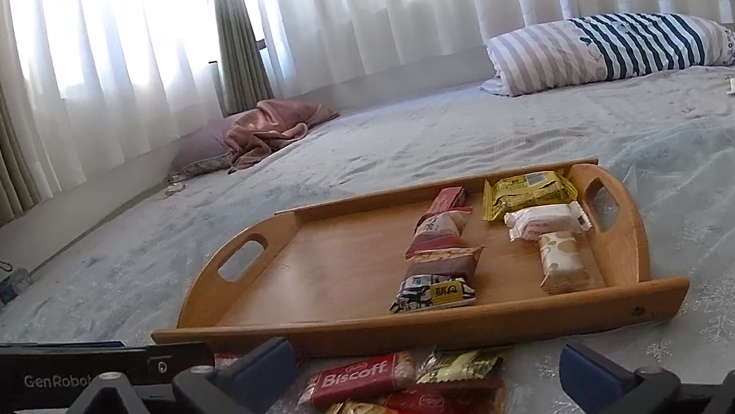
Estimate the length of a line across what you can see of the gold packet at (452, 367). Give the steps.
Actual size ≈ 3.9 cm
Edge pixels: (419, 368), (499, 366)
Size in pixels = √((499 − 419)² + (368 − 366)²) = 80 px
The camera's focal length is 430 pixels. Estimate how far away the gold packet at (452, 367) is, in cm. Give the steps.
Distance = focal length × actual size / size in pixels = 430 × 3.9 / 80 = 21.0 cm
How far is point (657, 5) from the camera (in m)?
1.39
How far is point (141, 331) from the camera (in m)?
0.34
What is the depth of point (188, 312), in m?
0.31
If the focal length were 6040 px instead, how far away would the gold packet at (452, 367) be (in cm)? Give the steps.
Distance = focal length × actual size / size in pixels = 6040 × 3.9 / 80 = 294.4 cm
